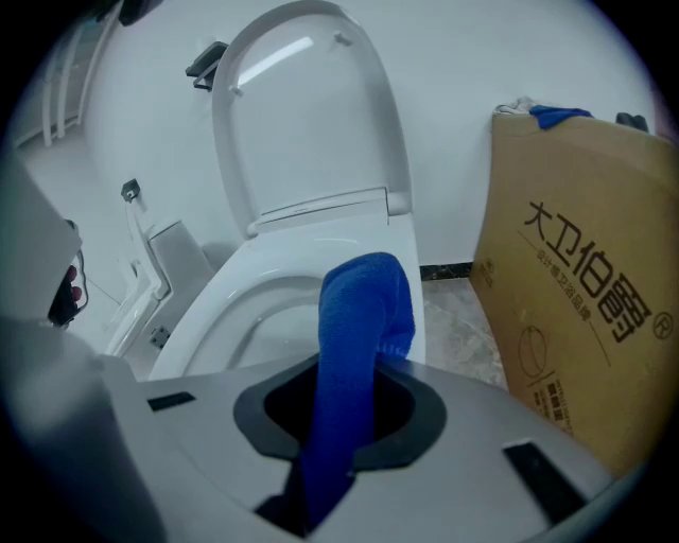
At what distance from the camera does the spot at 336,128 appear? Round it.

about 23 centimeters

Depth-wise, the spot at 376,269 or the spot at 437,332: which comes first?

the spot at 376,269

How far is the spot at 441,165 beyond the spot at 263,182 as seen from the camera? Round it.

about 7 centimeters

In this picture, how far from the camera is the spot at 307,199? Round it.

about 32 centimeters

Work out how far the spot at 268,307 is from the camera's viewpoint. Round it.

about 32 centimeters

How far from the spot at 268,307 is the spot at 336,128? Round it.

about 38 centimeters

